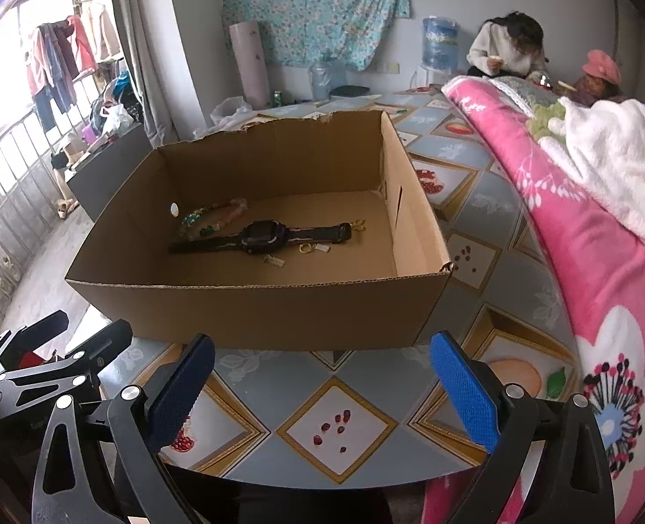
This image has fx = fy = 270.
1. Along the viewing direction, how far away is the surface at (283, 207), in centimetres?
33.6
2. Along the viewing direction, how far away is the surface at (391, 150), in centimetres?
23.7
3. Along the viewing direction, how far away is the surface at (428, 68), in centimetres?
131.7
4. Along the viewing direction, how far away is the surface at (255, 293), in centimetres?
13.3
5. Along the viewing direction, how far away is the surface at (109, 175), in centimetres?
106.3
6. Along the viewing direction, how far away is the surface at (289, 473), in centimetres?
14.9
